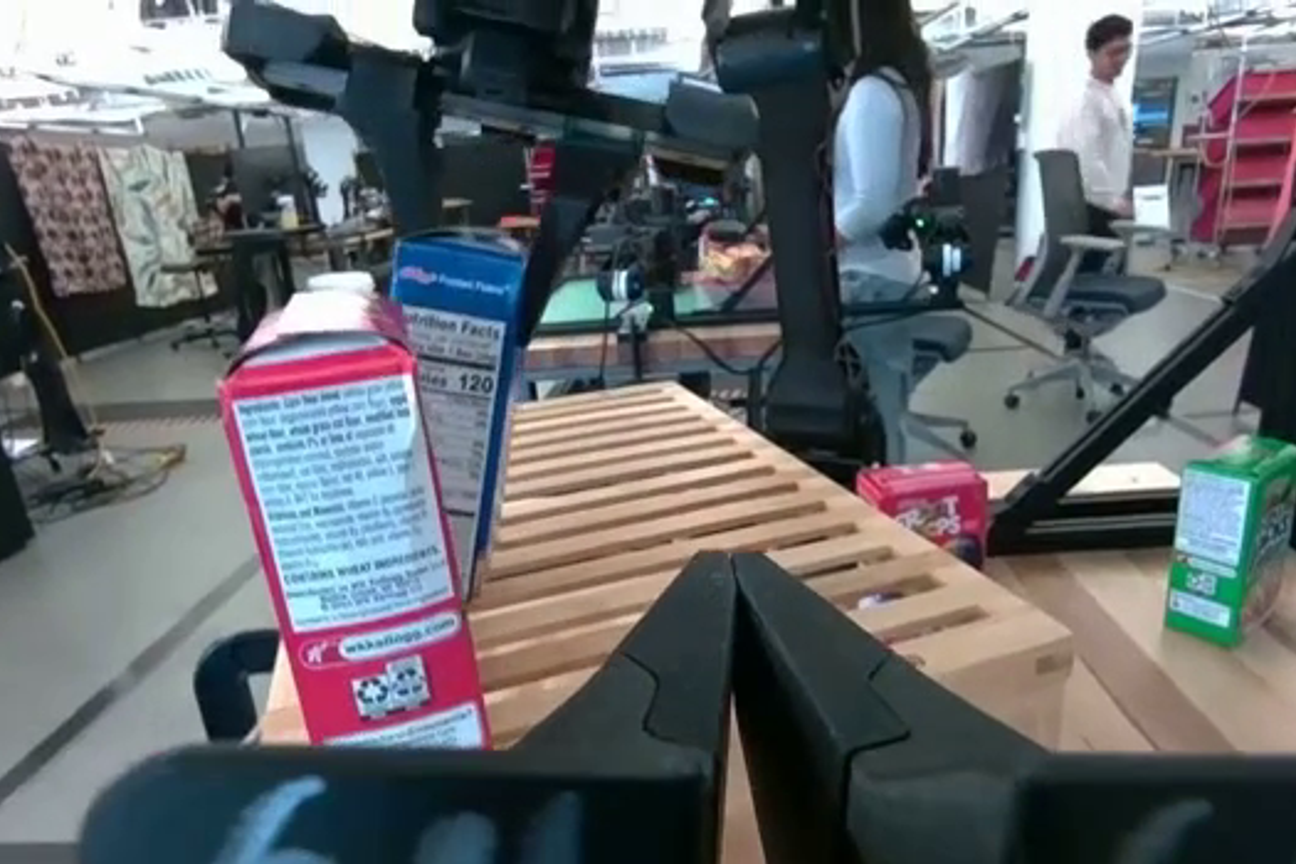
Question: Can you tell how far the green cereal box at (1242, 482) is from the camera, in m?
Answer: 0.480

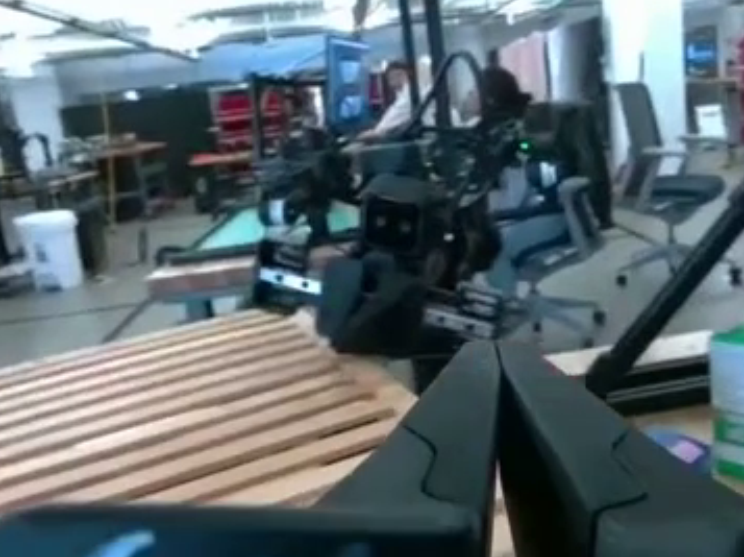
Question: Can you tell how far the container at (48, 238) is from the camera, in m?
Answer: 4.523

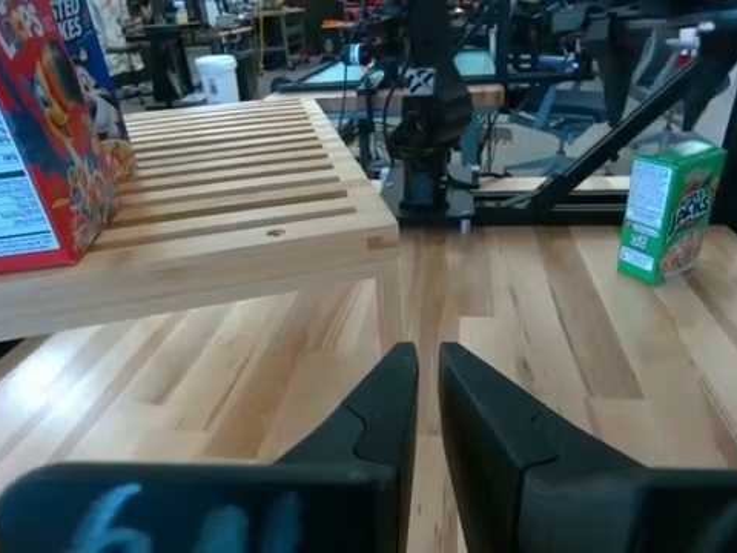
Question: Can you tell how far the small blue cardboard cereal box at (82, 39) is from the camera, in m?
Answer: 0.274

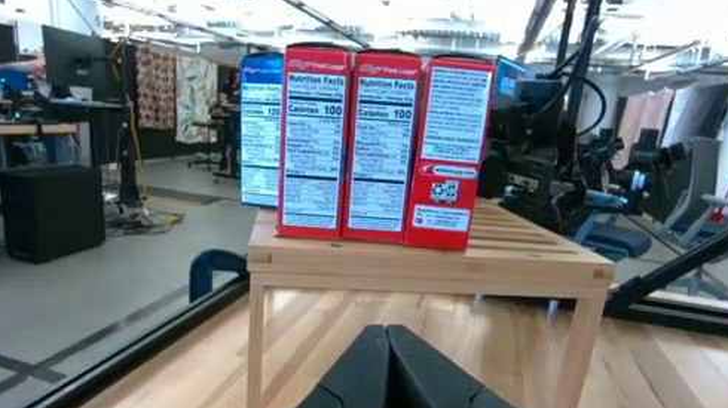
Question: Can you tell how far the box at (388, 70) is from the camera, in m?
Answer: 0.292

